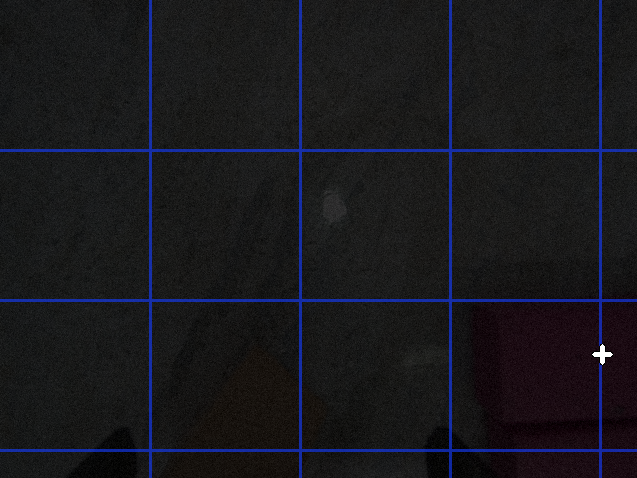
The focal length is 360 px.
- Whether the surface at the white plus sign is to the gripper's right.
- yes
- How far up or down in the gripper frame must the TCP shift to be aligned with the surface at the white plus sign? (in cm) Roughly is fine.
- up: 2cm
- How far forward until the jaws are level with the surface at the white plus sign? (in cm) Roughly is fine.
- around 1cm
